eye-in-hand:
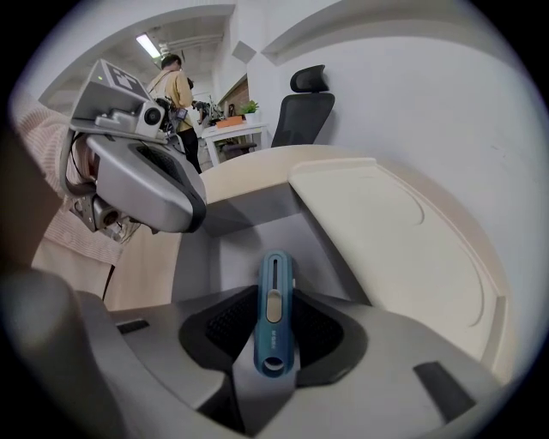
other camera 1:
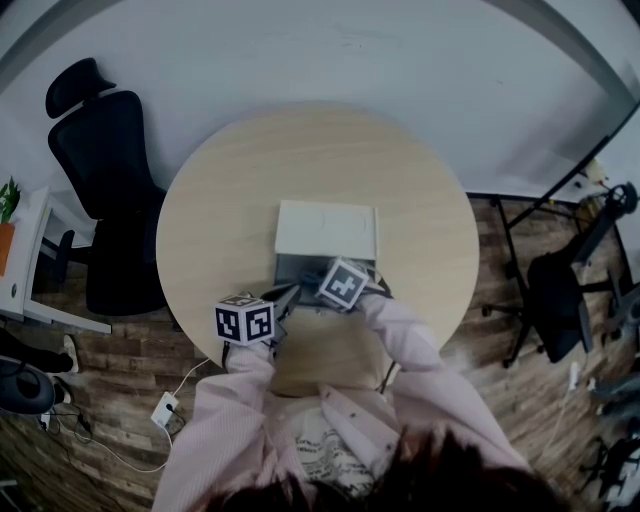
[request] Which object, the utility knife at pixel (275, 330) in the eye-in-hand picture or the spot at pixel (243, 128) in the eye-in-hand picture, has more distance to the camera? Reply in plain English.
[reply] The spot at pixel (243, 128) in the eye-in-hand picture is the farther one.
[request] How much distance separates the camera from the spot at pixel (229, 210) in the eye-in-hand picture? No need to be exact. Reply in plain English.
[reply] Approximately 0.15 m.
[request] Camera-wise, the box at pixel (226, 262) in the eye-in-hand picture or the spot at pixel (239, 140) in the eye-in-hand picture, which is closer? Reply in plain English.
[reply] Should be the box at pixel (226, 262) in the eye-in-hand picture.
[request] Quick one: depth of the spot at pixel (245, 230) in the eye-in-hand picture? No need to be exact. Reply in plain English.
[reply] 0.17 m.
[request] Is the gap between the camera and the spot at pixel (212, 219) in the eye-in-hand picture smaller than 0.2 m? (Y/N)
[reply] Y
